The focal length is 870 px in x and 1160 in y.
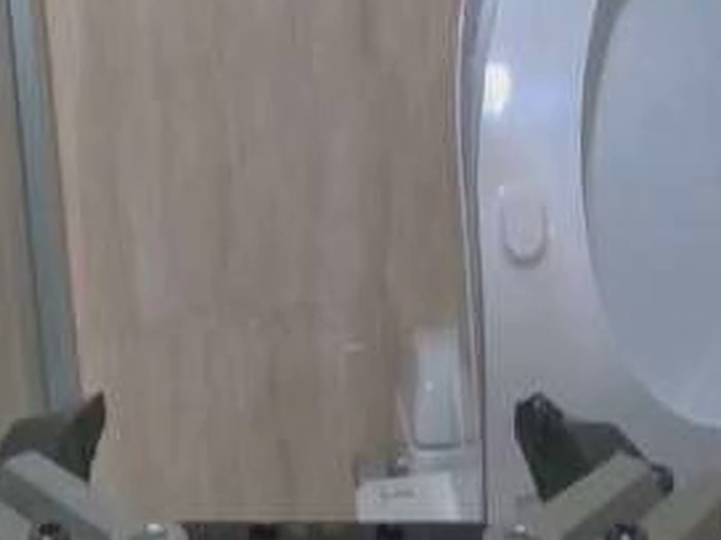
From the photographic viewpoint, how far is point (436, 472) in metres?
0.789

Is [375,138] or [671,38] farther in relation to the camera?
[375,138]

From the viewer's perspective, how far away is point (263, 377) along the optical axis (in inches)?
38.17

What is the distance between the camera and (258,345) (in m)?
0.966

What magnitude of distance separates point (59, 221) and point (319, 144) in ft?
0.971

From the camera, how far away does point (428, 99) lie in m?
0.964

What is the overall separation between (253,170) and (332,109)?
10.2 centimetres

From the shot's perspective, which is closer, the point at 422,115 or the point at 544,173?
the point at 544,173

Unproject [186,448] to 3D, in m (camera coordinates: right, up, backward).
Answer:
(-0.199, -0.148, -0.967)

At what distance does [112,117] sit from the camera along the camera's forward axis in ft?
3.033

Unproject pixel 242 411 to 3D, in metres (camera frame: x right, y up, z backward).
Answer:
(-0.137, -0.117, -0.970)

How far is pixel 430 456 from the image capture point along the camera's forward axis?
80.5cm

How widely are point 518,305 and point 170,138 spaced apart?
46.0 cm

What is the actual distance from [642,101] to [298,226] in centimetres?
38.8

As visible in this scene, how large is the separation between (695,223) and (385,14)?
37.6 cm

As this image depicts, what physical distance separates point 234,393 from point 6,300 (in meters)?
0.257

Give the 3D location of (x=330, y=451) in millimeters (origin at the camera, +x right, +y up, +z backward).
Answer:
(-40, -150, -986)

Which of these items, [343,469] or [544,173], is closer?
[544,173]

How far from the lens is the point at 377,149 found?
0.963 m

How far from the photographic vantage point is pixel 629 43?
2.377 feet

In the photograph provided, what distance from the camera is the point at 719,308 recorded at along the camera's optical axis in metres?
0.729
